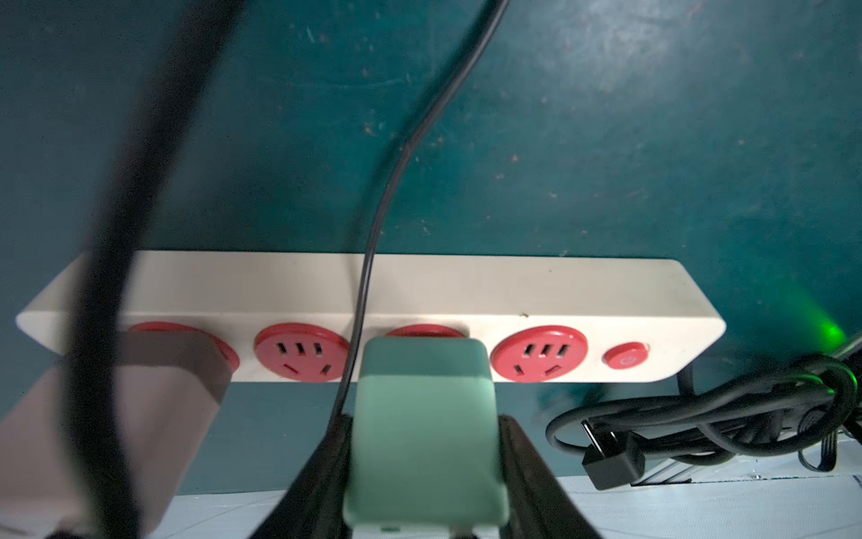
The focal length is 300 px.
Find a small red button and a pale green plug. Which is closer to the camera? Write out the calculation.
Small red button: pixel (624, 357), depth ≈ 10.8 cm
Pale green plug: pixel (419, 374), depth ≈ 8.6 cm
Depths: 8.6 < 10.8
Answer: pale green plug
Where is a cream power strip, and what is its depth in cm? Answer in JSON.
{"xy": [467, 289], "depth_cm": 10.0}
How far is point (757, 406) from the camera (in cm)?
14.8
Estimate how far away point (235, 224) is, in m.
0.095
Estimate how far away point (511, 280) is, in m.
0.103
